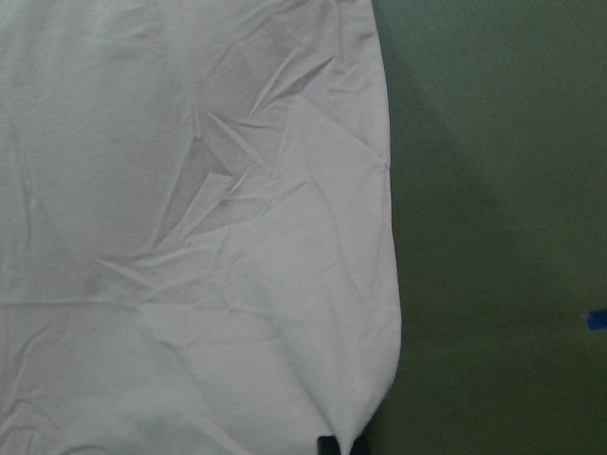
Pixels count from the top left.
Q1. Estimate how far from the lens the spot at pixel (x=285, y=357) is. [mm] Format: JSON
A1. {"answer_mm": 223}

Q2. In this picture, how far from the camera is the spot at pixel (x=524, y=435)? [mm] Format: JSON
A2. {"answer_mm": 221}

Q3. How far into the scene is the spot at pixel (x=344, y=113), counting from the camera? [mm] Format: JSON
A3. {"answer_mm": 236}

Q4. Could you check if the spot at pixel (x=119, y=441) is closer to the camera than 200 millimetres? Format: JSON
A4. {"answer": false}

